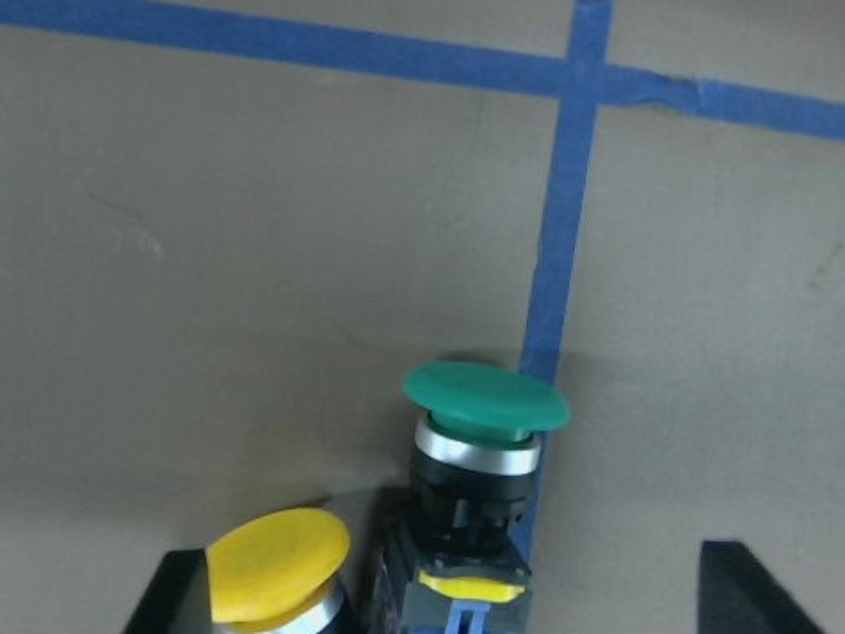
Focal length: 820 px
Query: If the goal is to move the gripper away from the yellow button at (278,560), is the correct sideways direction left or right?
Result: right
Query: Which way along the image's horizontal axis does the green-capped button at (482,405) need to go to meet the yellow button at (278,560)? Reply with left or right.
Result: left
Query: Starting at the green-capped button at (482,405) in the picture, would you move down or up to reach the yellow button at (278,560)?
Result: down
